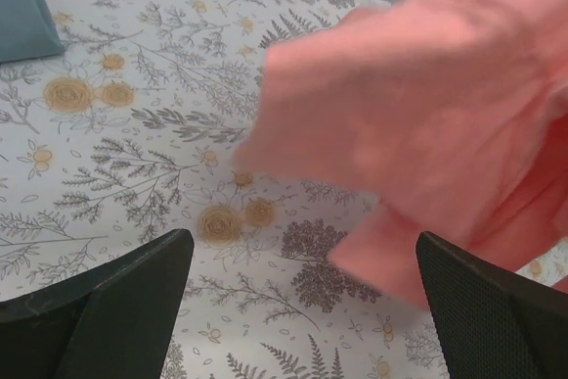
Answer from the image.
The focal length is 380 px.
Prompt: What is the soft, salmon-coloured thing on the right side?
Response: A piece of pink fabric

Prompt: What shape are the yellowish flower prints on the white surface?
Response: They are roughly round.

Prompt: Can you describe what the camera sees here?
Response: Two dark gripper fingers reach in from the bottom corners over a white surface printed with leafy sprigs and yellowish flowers. Blurry pink cloth fills much of the right side, and part of a blue-grey object shows in the top left corner.

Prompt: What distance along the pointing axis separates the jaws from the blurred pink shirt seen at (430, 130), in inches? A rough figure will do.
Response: 3 inches

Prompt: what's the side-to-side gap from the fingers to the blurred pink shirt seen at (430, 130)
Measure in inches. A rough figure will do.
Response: right 3 inches

